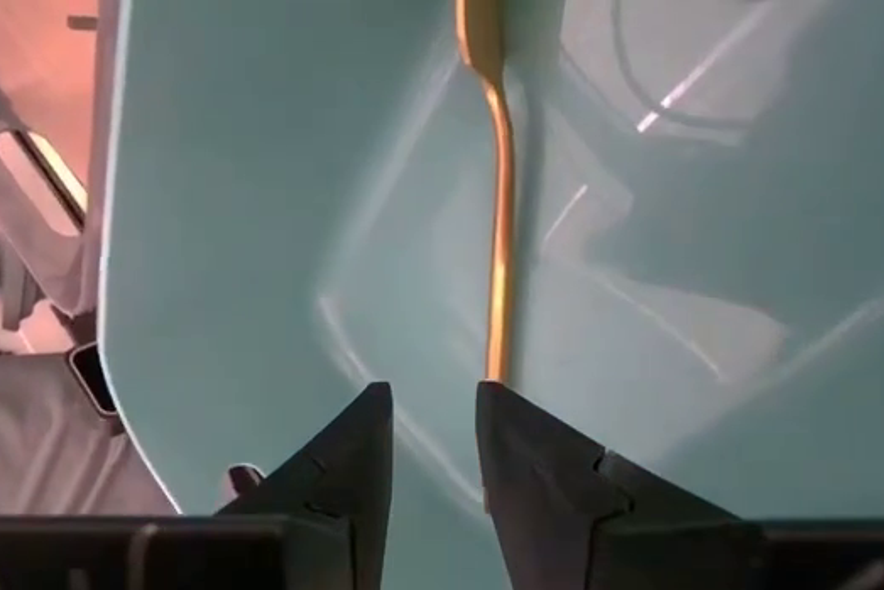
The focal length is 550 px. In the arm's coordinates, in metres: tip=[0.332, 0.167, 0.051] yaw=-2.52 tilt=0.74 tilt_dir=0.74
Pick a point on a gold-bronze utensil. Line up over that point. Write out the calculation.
Gold-bronze utensil: at (496, 239)
Going straight down, the gripper lands at: (572, 310)
Offset right in the image ~ -0.023 m
Offset up in the image ~ 0.016 m
Image right, in the arm's axes = (cos(yaw), sin(yaw)) = (cos(-2.52), sin(-2.52)) = (-0.813, -0.582)
Image up, in the arm's axes = (-sin(yaw), cos(yaw)) = (0.582, -0.813)
Move = offset right * image right + offset up * image up = -0.023 * (-0.813, -0.582) + 0.016 * (0.582, -0.813) = (0.028, 0.000) m
Target = tip + move = (0.332, 0.167) + (0.028, 0.000) = (0.360, 0.167) m
Distance to move = sqrt(0.028**2 + 0.000**2) = 0.028 m
Lined up already (within 0.02 m)? 0.028 >= 0.02, so no
